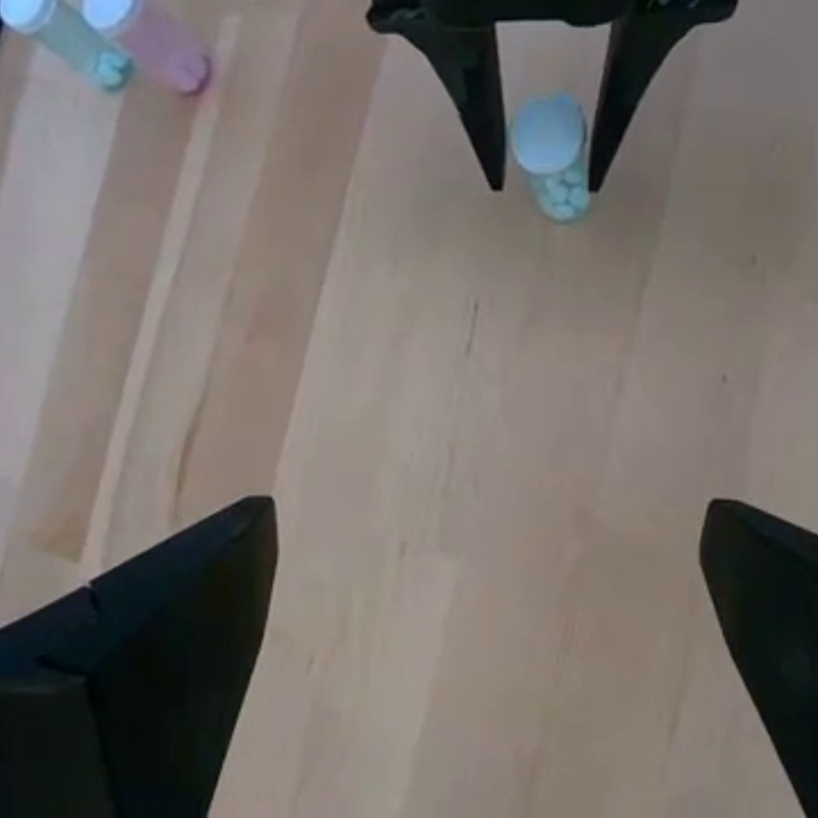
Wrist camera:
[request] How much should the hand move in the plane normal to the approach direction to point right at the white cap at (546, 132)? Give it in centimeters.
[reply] right 3.3, up 6.1
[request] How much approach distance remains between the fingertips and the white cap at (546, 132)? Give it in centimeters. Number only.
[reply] 17.4
